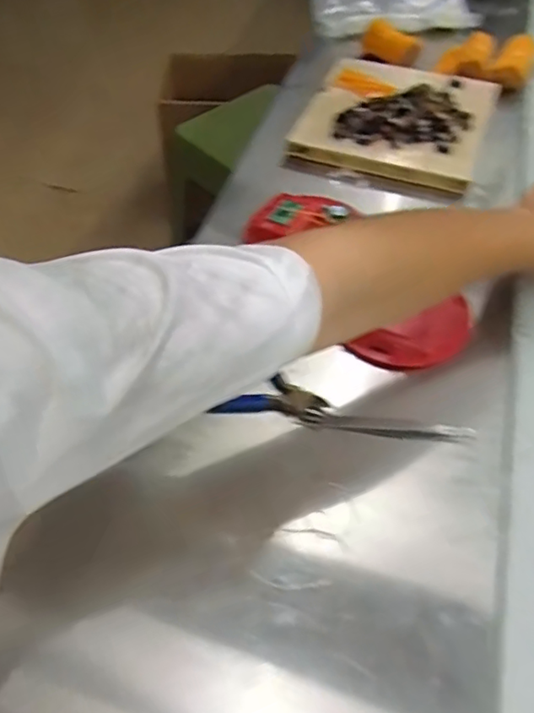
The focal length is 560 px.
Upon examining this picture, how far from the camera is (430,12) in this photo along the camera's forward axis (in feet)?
2.669

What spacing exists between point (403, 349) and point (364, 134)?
280 mm

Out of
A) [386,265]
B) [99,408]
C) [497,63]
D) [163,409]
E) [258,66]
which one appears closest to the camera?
[99,408]

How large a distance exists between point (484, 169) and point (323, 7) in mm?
440

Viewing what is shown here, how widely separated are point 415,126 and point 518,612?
47.7cm

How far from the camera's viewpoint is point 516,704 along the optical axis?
1.136ft

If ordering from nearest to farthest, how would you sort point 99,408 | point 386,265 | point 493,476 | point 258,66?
point 99,408 → point 386,265 → point 493,476 → point 258,66

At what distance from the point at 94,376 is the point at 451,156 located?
539 mm

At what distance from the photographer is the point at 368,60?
0.750 metres

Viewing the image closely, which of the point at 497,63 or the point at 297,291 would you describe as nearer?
the point at 297,291

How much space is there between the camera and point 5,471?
0.205 m

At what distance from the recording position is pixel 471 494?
1.343 ft

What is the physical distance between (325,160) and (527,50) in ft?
1.116

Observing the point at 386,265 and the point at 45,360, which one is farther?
the point at 386,265

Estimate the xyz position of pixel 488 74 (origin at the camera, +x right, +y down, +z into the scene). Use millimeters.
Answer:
(268, -343, 702)

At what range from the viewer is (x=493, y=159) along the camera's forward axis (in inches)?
24.02

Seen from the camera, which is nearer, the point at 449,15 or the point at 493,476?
the point at 493,476

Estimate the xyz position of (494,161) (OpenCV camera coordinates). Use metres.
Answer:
(0.237, -0.204, 0.607)

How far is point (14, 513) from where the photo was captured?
231mm

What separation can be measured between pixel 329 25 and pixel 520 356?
0.609m

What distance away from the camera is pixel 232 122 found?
45.24 inches

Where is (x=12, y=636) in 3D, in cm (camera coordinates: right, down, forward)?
(-17.7, 19.4, 38.4)

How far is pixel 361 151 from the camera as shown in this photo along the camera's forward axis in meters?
0.621
